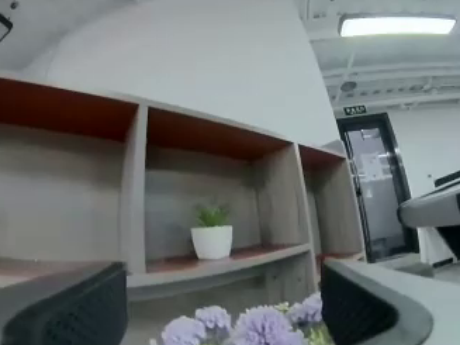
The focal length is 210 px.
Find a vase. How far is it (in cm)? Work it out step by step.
Position in the image: (210, 240)
Edge pixels: (193, 242), (231, 242)
Size in pixels = 231 − 193 = 38 px
True size ≈ 5.8 cm
Depth = focal length × true size / size in pixels = 210 × 5.8 / 38 = 32.1 cm
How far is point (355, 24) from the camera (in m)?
1.316
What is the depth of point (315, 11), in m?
1.678
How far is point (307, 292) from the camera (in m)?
0.351
